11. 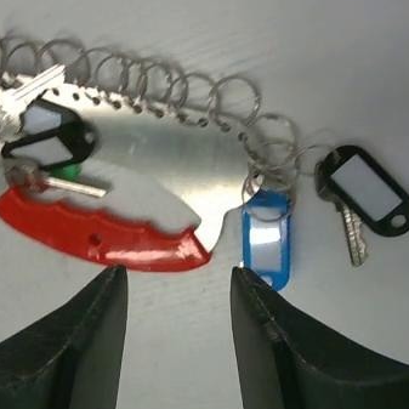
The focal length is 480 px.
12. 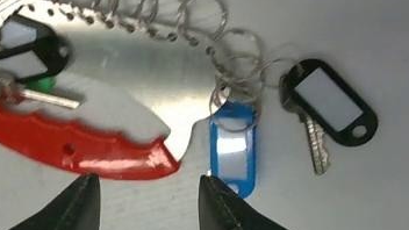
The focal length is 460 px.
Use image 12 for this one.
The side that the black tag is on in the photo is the right.
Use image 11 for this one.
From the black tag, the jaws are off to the left as seen in the photo.
